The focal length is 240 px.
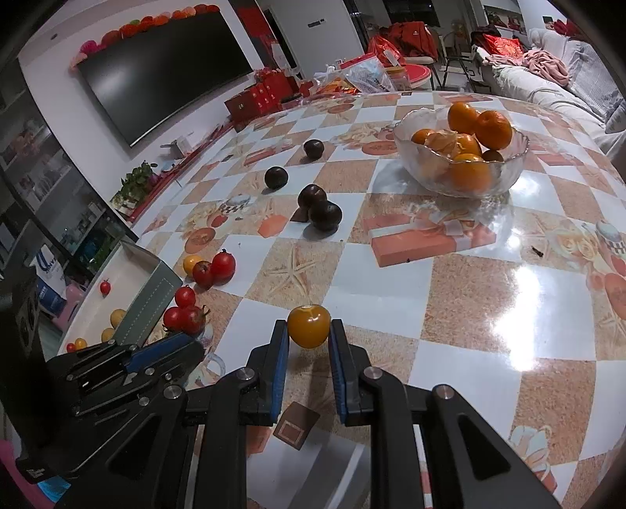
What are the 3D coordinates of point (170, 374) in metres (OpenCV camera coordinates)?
(-0.089, 0.069, 0.127)

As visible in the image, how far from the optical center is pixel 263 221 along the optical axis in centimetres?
23.8

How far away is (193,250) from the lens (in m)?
0.258

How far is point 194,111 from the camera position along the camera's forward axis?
1.832 meters

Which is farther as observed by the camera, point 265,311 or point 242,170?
point 242,170

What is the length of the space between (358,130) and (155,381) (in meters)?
0.369

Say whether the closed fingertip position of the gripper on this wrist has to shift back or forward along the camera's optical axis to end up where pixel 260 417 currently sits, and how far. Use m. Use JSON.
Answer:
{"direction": "back", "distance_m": 0.064}

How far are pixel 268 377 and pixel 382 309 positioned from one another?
0.085 meters

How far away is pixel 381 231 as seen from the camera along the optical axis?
17.5cm

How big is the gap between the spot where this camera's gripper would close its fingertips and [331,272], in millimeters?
54

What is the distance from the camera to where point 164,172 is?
1709 mm

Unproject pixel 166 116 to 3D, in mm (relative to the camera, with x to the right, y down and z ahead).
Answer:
(-1252, -1348, 1548)

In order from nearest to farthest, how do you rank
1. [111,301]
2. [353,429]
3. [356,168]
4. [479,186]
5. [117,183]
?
1. [353,429]
2. [479,186]
3. [356,168]
4. [111,301]
5. [117,183]

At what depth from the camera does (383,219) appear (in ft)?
0.596

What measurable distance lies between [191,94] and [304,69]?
9.242 ft

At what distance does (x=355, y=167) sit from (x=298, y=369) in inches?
8.24

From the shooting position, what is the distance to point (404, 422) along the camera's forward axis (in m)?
0.054

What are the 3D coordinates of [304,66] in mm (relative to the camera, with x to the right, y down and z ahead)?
(-54, -3730, 3311)

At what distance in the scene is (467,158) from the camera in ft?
0.465

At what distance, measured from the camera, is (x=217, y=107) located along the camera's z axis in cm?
204.9

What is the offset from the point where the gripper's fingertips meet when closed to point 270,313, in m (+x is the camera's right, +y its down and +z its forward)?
(-0.027, -0.004, 0.037)

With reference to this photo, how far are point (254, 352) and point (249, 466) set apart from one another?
82mm

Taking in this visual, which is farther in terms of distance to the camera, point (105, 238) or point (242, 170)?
point (105, 238)

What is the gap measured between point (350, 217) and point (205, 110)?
2.600 metres

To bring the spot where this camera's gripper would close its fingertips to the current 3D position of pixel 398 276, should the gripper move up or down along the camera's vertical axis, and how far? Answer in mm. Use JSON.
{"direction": "up", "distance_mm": 31}

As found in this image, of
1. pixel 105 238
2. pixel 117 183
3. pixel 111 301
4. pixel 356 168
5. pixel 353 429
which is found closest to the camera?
pixel 353 429

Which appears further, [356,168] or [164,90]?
[164,90]
